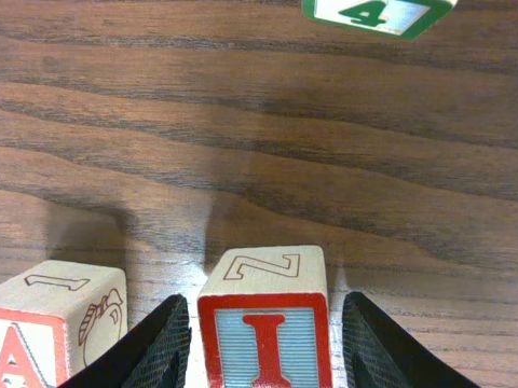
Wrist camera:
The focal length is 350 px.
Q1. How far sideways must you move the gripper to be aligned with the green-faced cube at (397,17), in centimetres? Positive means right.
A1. 3.0

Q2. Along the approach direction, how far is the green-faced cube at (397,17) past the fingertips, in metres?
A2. 0.014

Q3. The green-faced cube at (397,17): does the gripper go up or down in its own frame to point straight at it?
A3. up

